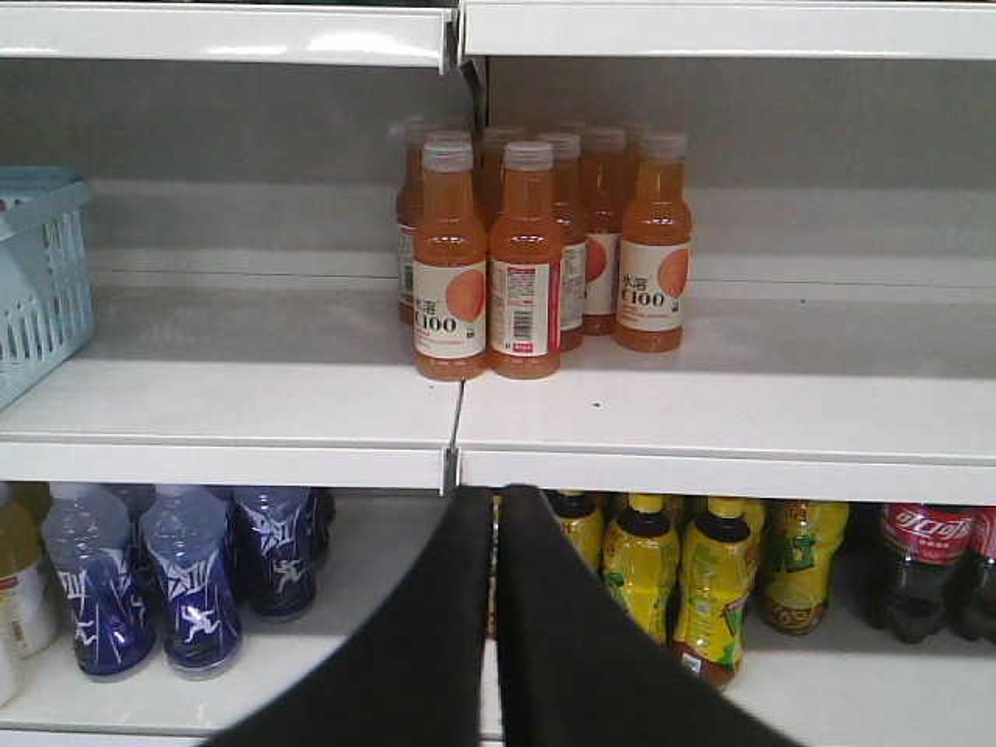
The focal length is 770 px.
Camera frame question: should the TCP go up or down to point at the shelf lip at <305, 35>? up
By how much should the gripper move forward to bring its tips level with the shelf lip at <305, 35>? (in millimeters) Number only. 385
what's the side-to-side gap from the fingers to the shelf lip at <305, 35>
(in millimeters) 105 left
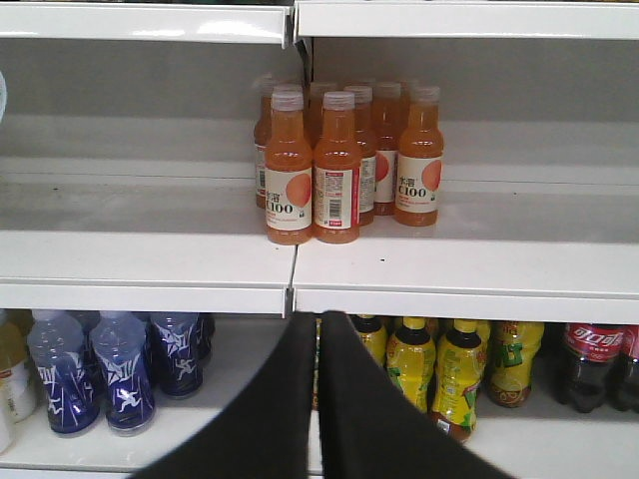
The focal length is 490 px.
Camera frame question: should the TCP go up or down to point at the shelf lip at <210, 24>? up
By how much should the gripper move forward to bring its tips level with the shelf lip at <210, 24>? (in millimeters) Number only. 385
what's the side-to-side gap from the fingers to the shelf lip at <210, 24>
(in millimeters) 93 left
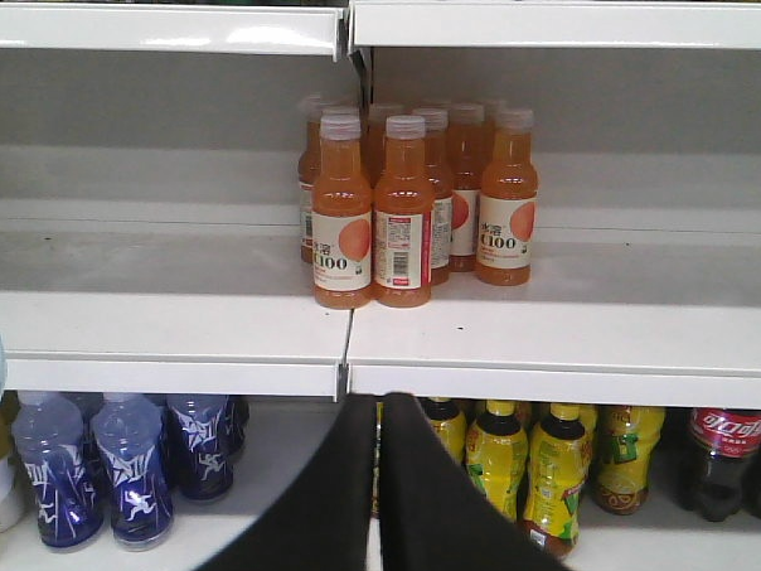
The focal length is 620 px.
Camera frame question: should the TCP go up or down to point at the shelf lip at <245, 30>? up
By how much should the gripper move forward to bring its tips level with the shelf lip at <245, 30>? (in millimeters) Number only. 385
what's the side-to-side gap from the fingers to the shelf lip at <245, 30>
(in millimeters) 91 left
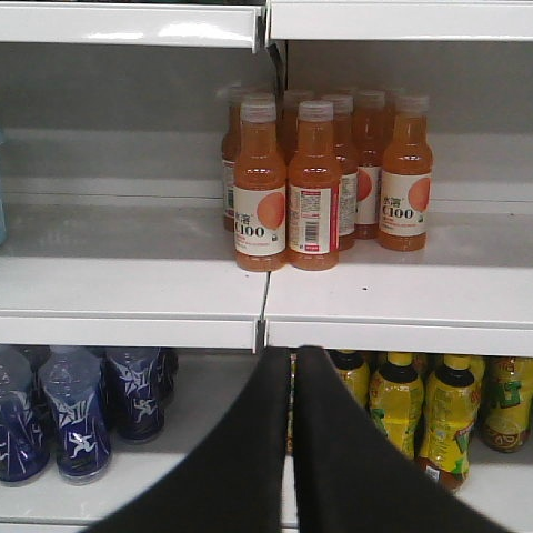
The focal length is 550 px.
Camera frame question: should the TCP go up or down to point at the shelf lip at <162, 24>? up
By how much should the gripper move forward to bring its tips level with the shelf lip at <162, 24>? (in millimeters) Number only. 384
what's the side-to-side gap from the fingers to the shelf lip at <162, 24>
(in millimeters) 101 left
